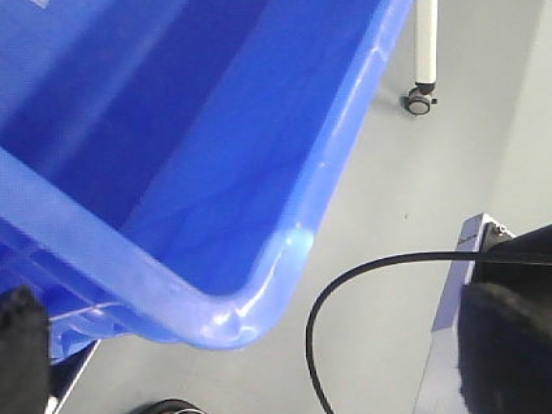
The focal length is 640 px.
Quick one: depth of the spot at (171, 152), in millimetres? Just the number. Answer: 381
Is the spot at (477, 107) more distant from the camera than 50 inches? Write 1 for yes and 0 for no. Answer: 1
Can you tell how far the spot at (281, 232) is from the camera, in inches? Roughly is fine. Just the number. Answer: 8
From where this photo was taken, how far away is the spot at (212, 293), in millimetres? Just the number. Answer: 204
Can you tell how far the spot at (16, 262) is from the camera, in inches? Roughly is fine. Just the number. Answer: 8
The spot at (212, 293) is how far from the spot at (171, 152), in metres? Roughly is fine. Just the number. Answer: 0.19
